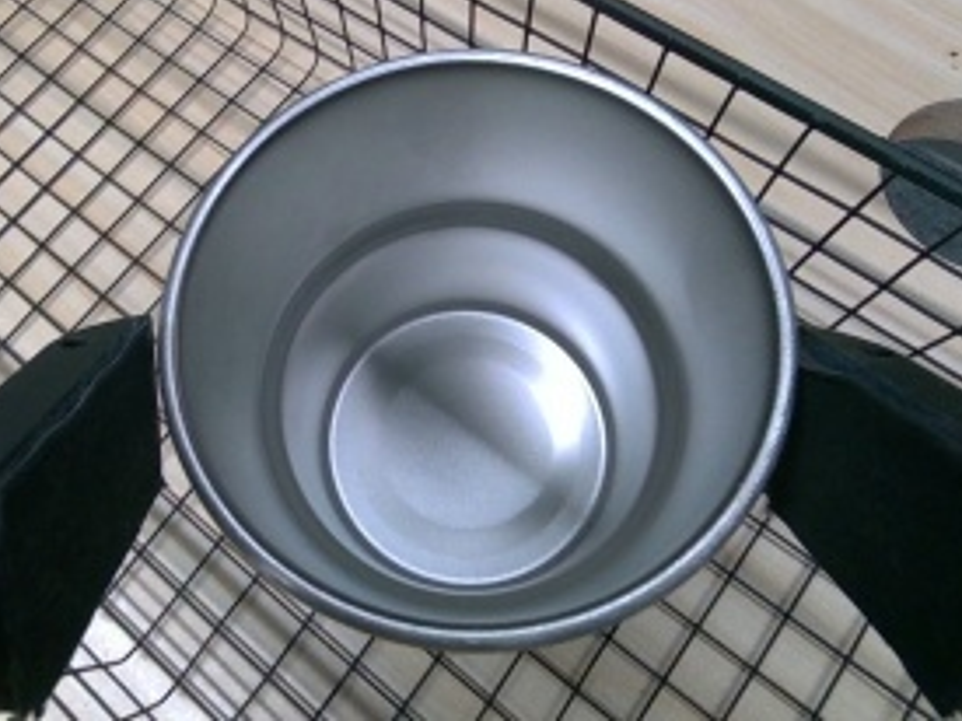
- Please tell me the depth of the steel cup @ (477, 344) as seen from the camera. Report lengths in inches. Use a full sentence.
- The camera is separated from the steel cup @ (477, 344) by 4.8 in.
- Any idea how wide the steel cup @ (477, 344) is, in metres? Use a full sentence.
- For the steel cup @ (477, 344), the width is 0.068 m.
